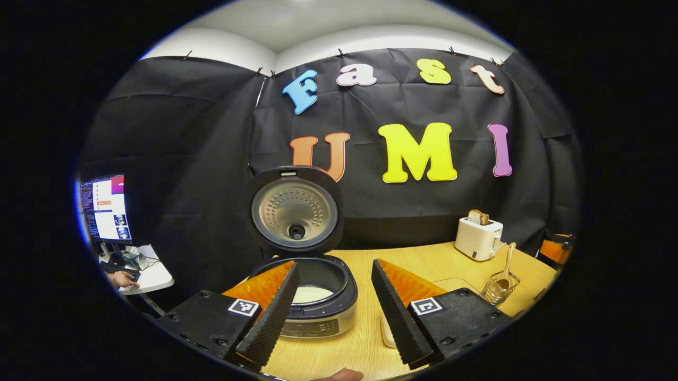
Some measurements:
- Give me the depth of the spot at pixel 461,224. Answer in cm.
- 55.3 centimeters
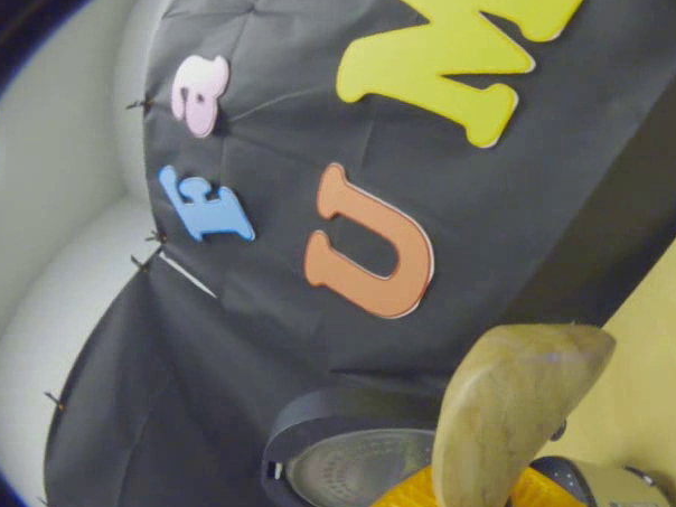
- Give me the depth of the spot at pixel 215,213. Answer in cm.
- 93.6 centimeters
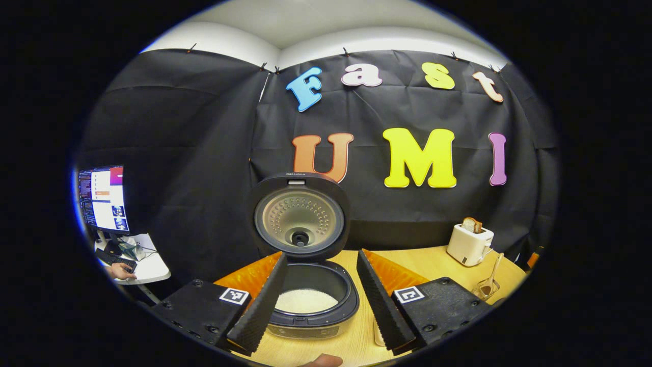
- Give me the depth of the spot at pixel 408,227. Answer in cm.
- 62.2 centimeters
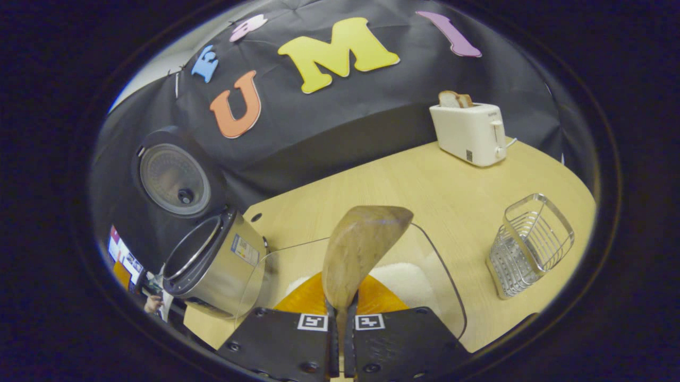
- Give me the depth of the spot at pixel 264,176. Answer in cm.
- 74.3 centimeters
